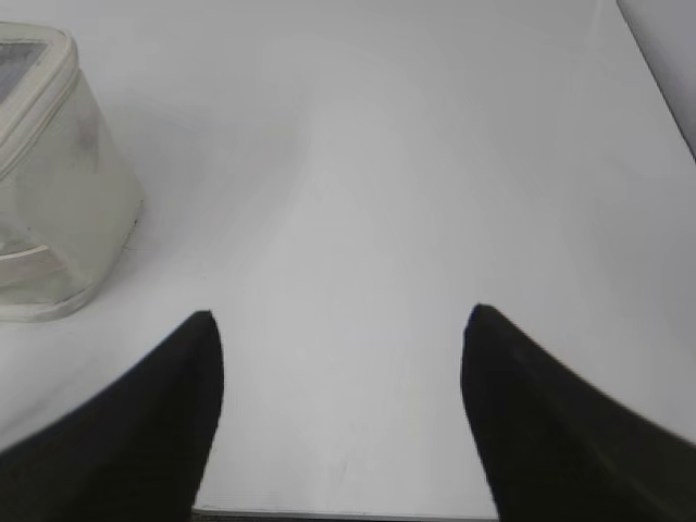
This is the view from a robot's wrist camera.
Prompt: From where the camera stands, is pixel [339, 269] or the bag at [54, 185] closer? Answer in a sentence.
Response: The bag at [54, 185] is closer.

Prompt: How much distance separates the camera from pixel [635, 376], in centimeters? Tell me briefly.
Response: 34.9 cm.

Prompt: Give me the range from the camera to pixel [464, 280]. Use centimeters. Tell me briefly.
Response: Depth: 39.0 cm.

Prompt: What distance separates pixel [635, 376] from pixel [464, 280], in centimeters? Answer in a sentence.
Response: It's about 12.4 cm.

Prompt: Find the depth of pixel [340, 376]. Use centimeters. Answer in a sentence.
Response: Pixel [340, 376] sits about 34.6 cm away.

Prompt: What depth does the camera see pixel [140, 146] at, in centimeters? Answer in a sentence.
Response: It's about 46.6 cm away.

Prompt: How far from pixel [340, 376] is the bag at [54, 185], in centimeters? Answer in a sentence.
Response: The distance is about 20.8 cm.

